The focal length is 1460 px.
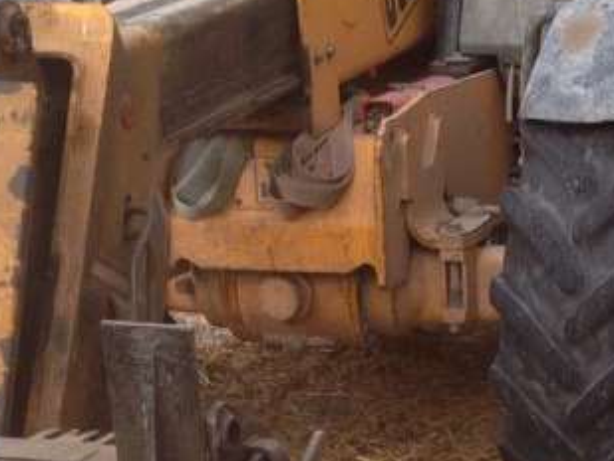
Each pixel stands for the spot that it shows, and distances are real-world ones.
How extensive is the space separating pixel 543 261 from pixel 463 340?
1920 mm

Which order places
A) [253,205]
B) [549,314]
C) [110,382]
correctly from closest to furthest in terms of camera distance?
[110,382] → [549,314] → [253,205]

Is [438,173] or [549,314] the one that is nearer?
[549,314]

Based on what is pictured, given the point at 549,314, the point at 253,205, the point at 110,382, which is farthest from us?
the point at 253,205

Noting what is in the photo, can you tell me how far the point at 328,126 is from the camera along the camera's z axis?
372 cm

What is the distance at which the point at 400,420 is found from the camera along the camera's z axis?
4627mm

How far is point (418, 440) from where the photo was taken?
446 cm

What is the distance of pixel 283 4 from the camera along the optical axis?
3.53 metres

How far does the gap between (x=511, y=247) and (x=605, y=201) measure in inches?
9.7

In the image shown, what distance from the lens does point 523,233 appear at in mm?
3310

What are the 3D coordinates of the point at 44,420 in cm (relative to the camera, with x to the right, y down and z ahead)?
(-43, 31, 248)

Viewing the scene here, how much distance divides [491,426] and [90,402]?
2.16m

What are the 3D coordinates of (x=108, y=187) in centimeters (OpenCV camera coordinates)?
(-34, -7, 256)

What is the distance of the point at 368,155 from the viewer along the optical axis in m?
3.71

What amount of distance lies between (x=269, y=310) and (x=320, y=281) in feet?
0.58

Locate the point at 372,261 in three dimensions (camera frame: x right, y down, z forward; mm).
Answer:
(168, 79, 3751)

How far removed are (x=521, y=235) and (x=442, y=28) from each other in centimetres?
118

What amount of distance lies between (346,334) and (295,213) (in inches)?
14.3

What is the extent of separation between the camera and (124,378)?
87.1 inches

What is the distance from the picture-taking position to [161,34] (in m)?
2.85

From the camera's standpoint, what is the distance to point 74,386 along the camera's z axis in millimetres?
2502

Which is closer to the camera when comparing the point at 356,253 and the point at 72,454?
the point at 72,454

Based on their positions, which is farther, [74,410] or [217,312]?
[217,312]
